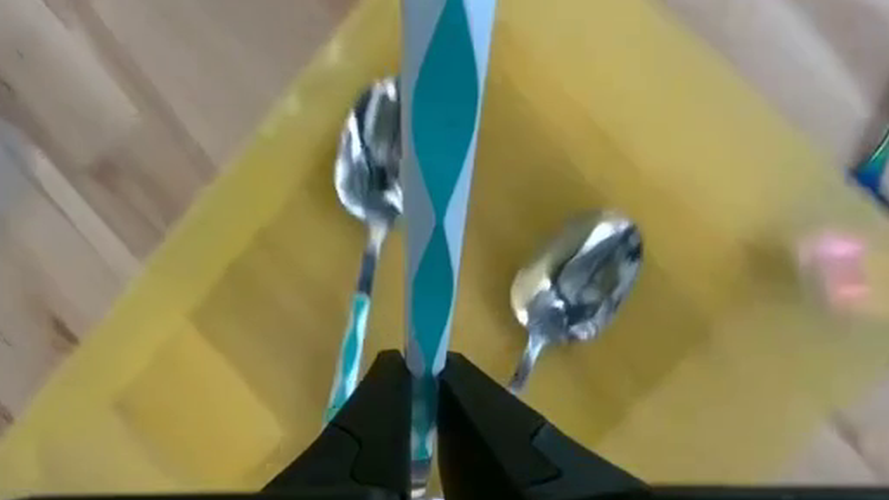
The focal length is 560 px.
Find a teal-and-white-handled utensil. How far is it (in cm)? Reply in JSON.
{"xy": [445, 28], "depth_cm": 6.7}
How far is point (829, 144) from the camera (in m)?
0.220
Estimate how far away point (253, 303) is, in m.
0.241
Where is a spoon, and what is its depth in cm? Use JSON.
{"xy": [568, 293], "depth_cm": 21.6}
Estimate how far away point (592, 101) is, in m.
0.225
